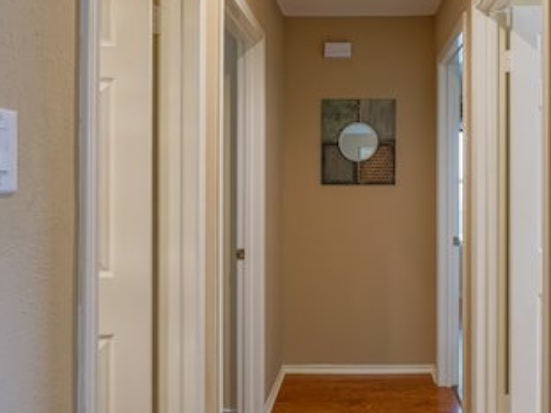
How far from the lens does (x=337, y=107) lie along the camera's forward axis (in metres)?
3.79

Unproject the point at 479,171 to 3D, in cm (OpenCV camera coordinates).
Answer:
(91, -16, 231)

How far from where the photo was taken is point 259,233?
122 inches

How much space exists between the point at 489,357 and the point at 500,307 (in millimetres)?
223

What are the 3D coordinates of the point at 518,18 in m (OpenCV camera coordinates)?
(1.06, -0.82, 2.20)

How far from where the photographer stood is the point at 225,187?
3.16m

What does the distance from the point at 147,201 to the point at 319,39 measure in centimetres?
243

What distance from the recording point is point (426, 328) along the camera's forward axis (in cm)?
379

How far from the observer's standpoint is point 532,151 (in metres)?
2.22

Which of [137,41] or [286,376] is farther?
[286,376]

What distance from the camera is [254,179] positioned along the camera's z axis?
121 inches

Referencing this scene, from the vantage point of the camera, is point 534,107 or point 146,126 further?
point 534,107

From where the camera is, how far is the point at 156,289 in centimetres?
186

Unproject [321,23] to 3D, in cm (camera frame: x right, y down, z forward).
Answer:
(34, -129, 378)

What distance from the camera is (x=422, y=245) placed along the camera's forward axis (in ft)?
12.3

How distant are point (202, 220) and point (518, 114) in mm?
1405

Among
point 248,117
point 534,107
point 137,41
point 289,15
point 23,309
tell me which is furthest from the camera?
point 289,15

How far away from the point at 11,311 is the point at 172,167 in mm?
951

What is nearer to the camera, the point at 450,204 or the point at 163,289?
the point at 163,289

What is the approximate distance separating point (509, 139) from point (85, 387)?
1.90m

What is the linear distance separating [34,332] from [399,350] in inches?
127

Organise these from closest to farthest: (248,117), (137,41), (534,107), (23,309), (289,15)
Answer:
(23,309) → (137,41) → (534,107) → (248,117) → (289,15)

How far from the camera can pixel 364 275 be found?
3838 millimetres
